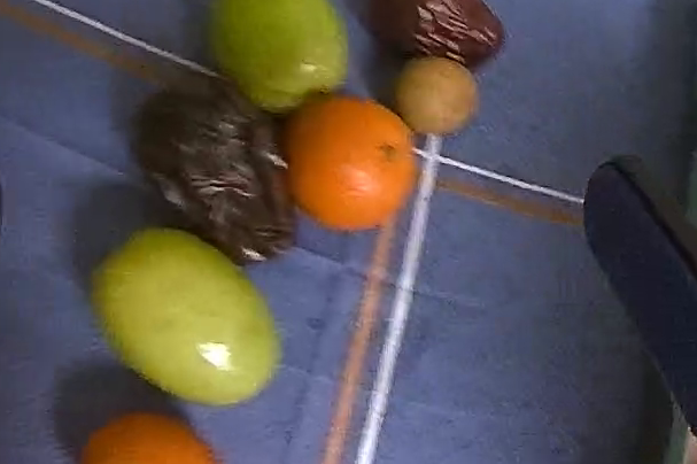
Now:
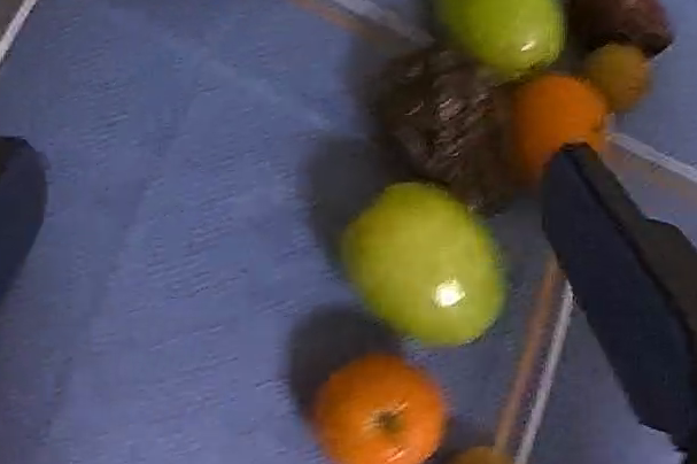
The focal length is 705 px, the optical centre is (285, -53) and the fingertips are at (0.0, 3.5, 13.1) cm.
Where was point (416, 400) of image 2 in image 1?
out of view
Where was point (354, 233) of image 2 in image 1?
[103, 286]
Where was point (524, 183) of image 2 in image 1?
[306, 219]
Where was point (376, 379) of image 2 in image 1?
[131, 440]
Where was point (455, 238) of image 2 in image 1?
[211, 288]
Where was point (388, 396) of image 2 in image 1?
[142, 460]
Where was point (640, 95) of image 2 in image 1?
[468, 109]
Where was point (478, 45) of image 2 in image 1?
[245, 74]
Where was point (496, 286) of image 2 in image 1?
[265, 340]
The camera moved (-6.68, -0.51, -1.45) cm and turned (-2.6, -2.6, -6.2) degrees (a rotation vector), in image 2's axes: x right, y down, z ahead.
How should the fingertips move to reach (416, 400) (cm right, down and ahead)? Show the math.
Match in image 1: out of view, so can't triangulate
Depth by eye ≈ 15.6 cm
Right of the camera ≈ 3.4 cm
Down from the camera ≈ 11.9 cm
From the fingertips = (right, down, depth) - fingertips = (3.4, 11.9, 15.6) - (0.0, 3.5, 13.1) = (3.4, 8.4, 2.5) cm
Would closing now pinch that exact spot? no
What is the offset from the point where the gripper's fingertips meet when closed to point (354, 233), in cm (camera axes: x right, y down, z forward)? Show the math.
Match in image 1: (103, 286)
Lens distortion: too large to triangulate
Depth by eye ≈ 17.7 cm
Right of the camera ≈ 1.8 cm
Down from the camera ≈ 7.6 cm
From the fingertips = (right, down, depth) - fingertips = (1.8, 7.6, 17.7) - (0.0, 3.5, 13.1) = (1.8, 4.1, 4.6) cm
Would closing now pinch that exact spot? no
